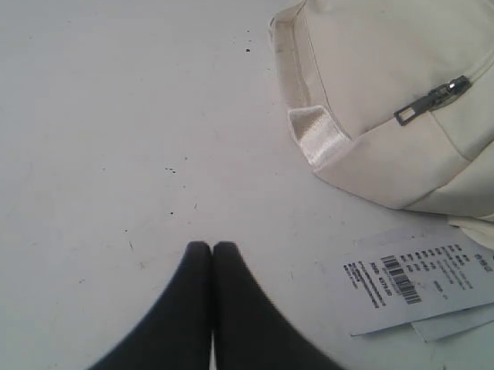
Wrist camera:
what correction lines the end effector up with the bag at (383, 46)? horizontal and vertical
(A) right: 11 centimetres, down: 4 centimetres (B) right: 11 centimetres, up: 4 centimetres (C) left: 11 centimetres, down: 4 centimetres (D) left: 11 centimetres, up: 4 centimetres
B
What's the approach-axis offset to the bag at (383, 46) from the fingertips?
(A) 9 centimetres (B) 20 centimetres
B
